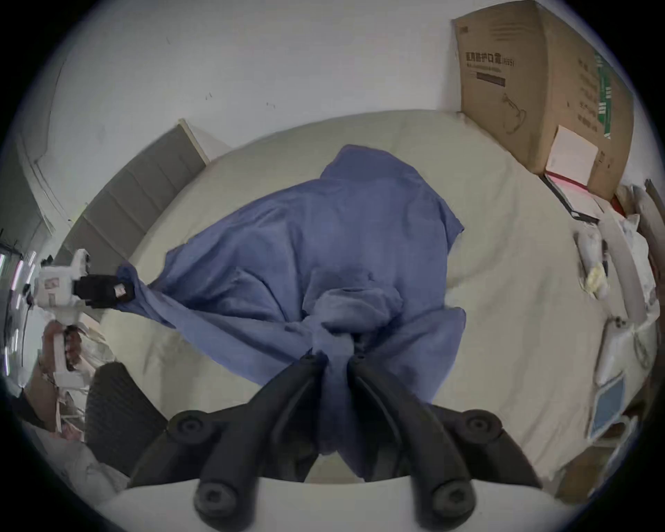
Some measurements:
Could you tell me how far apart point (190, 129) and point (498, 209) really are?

Roughly 154.3 cm in a straight line.

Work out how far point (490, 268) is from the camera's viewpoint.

Maybe 20.2 cm.

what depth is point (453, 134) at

I'd estimate 44.1 cm.

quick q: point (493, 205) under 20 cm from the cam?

no

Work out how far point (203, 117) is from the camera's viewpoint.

78.7 cm, roughly.

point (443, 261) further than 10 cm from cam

yes

